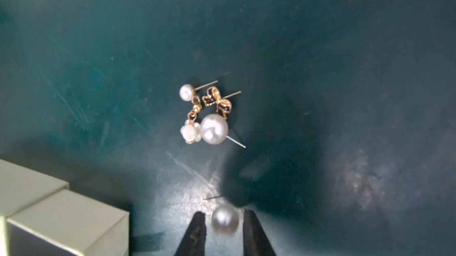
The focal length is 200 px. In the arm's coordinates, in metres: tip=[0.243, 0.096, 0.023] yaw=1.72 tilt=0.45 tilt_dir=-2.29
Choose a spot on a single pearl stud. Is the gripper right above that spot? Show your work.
Single pearl stud: at (224, 220)
Spot straight below the gripper: (225, 206)
Offset right in the image ≈ 0.000 m
Offset up in the image ≈ -0.007 m
Image right, in the arm's axes = (cos(yaw), sin(yaw)) = (cos(1.72), sin(1.72)) = (-0.149, 0.989)
Image up, in the arm's axes = (-sin(yaw), cos(yaw)) = (-0.989, -0.149)
Move = offset right × image right + offset up × image up = 0.000 × (-0.149, 0.989) + (-0.007) × (-0.989, -0.149) = (0.007, 0.001) m
Target = tip + move = (0.243, 0.096) + (0.007, 0.001) = (0.250, 0.097) m
Distance to move = √(0.007² + 0.001²) = 0.007 m
Lined up (within 0.02 m)? 0.007 < 0.02, so yes
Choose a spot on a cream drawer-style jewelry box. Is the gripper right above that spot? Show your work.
Cream drawer-style jewelry box: at (51, 229)
Spot straight below the gripper: (225, 206)
Offset right in the image ≈ -0.085 m
Offset up in the image ≈ -0.009 m
Image right, in the arm's axes = (cos(yaw), sin(yaw)) = (cos(1.72), sin(1.72)) = (-0.149, 0.989)
Image up, in the arm's axes = (-sin(yaw), cos(yaw)) = (-0.989, -0.149)
Move = offset right × image right + offset up × image up = -0.085 × (-0.149, 0.989) + (-0.009) × (-0.989, -0.149) = (0.022, -0.083) m
Target = tip + move = (0.243, 0.096) + (0.022, -0.083) = (0.265, 0.013) m
Distance to move = √(0.022² + (-0.083)²) = 0.086 m
Lined up (within 0.02 m)? 0.086 ≥ 0.02, so no
